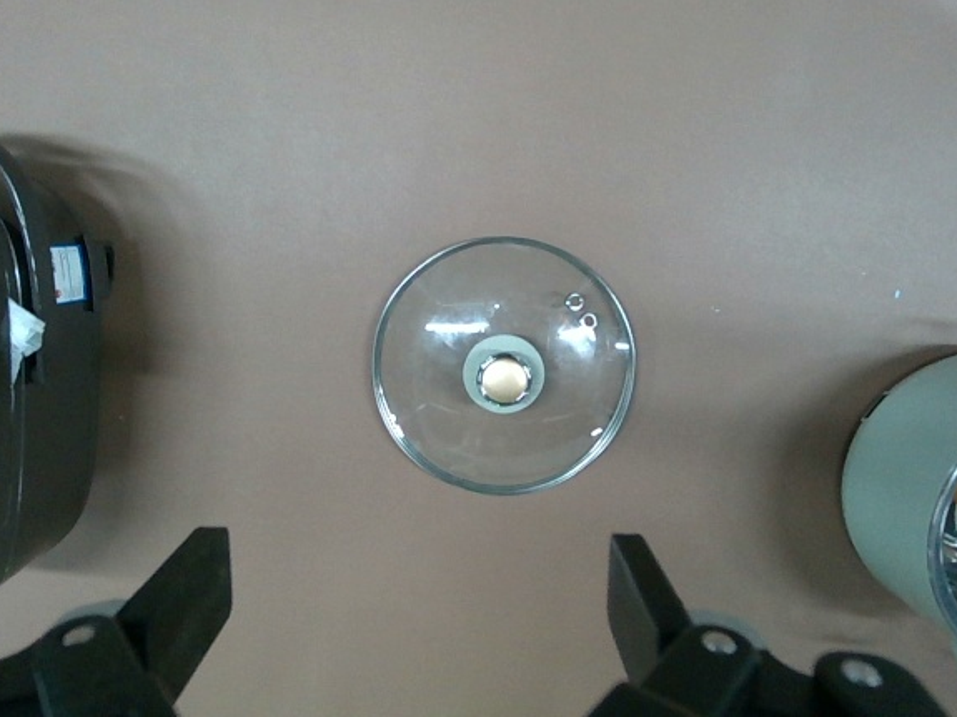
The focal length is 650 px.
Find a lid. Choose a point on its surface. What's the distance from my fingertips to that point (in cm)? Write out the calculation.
Where the fingertips would meet: at (420, 568), depth ≈ 16.4 cm
Lid: at (506, 355), depth ≈ 54.7 cm
Ahead = object depth − fingertip depth = 54.7 − 16.4 = 38.3 cm
Right of the fingertips ≈ 4.9 cm
Down from the fingertips ≈ -3.7 cm
Total distance = √(ahead² + right² + down²) = √(38.3² + 4.9² + (-3.7)²) = 38.8 cm
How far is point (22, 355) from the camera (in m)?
0.456
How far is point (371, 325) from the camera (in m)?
0.600
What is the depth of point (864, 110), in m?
0.561
